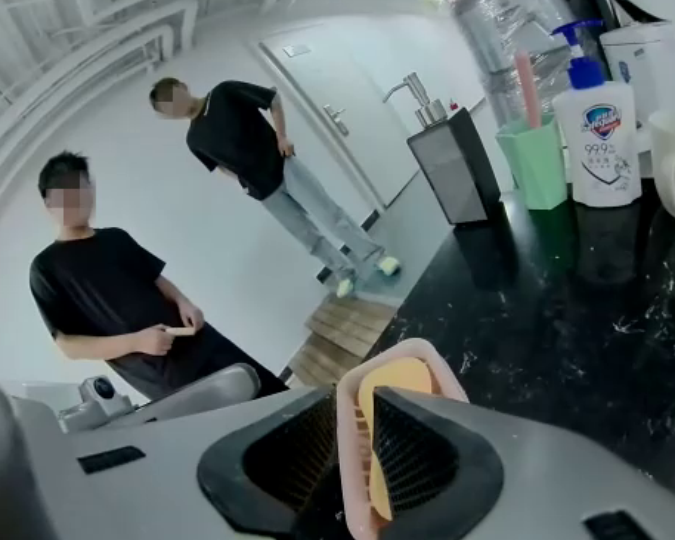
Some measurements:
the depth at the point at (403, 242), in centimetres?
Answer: 153.0cm
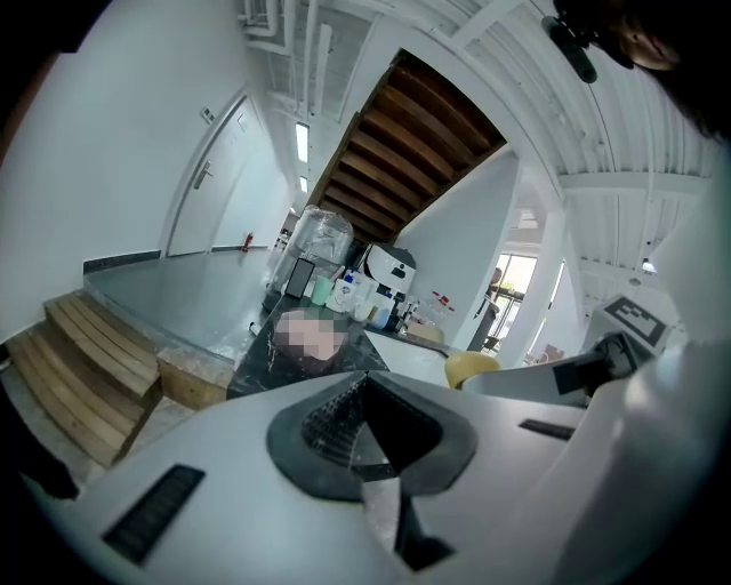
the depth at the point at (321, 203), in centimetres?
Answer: 232.8cm
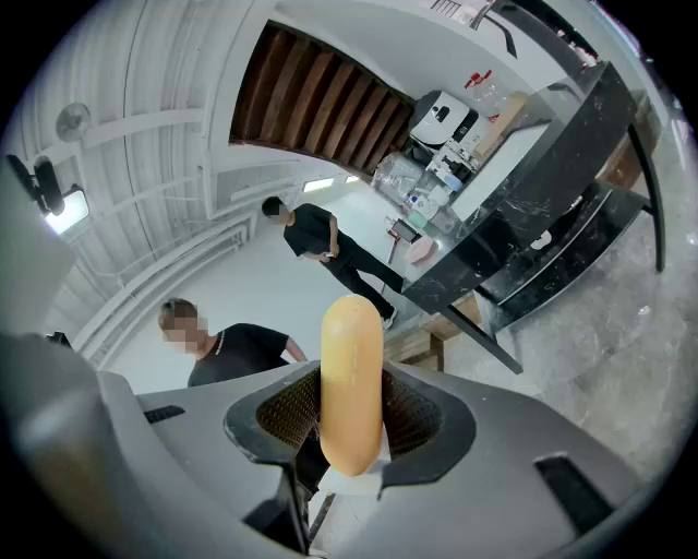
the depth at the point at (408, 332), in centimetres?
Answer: 150.7cm
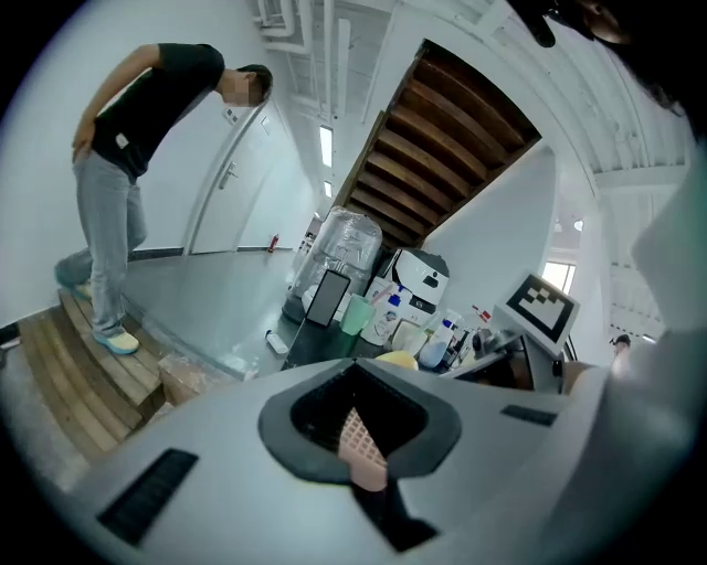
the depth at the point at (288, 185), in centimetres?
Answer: 293.7cm
